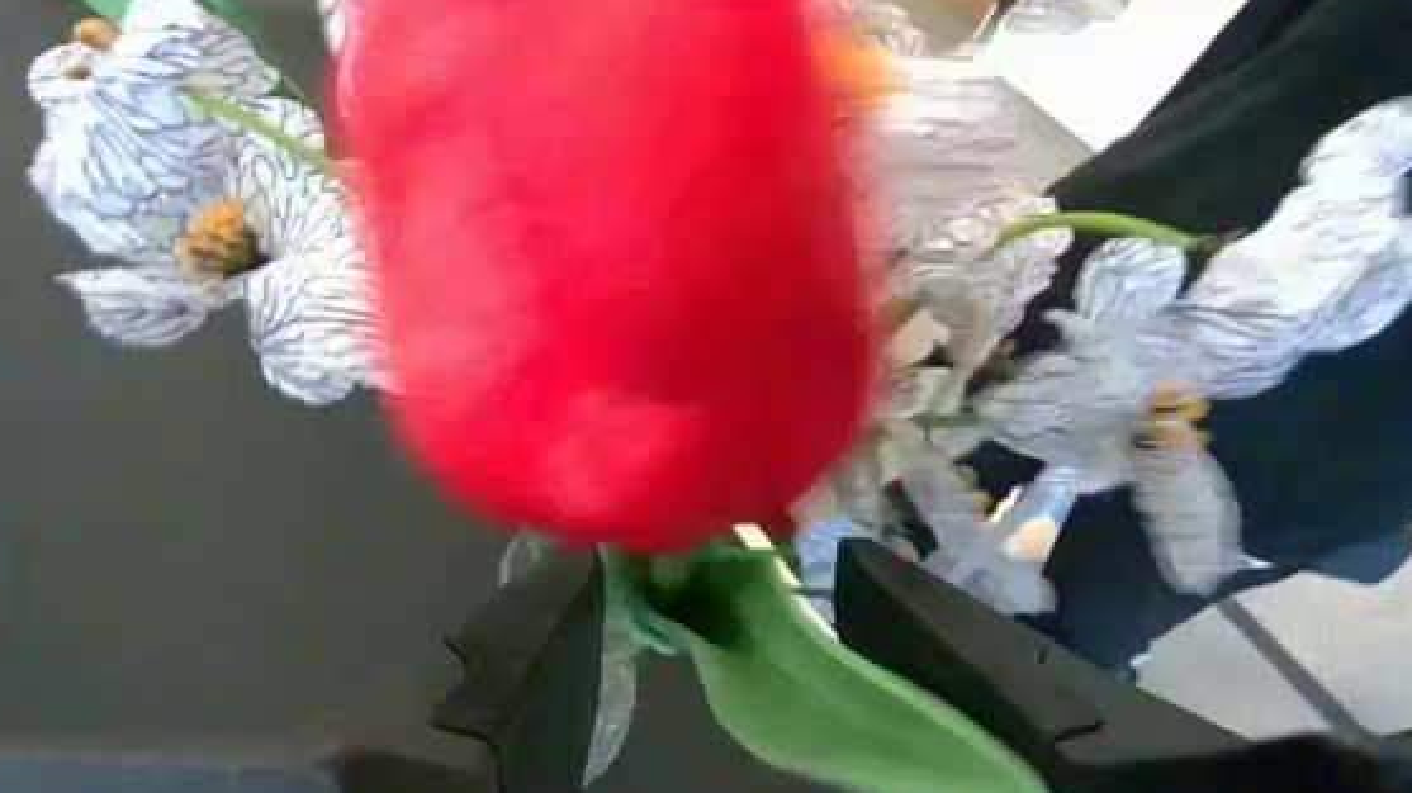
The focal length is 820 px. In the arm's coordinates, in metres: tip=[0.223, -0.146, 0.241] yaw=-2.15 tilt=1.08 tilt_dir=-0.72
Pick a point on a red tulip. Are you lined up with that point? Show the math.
Red tulip: pixel (596, 254)
Going straight down, the gripper lands at: (730, 580)
Offset right in the image ≈ -0.027 m
Offset up in the image ≈ 0.001 m
Image right, in the arm's axes = (cos(yaw), sin(yaw)) = (cos(-2.15), sin(-2.15)) = (-0.547, -0.837)
Image up, in the arm's axes = (-sin(yaw), cos(yaw)) = (0.837, -0.547)
Move = offset right · image right + offset up · image up = -0.027 · (-0.547, -0.837) + 0.001 · (0.837, -0.547) = (0.016, 0.022) m
Goal = tip + move = (0.223, -0.146) + (0.016, 0.022) = (0.239, -0.124) m
Distance to move = √(0.016² + 0.022²) = 0.027 m
Lined up (within 0.02 m)? 0.027 ≥ 0.02, so no
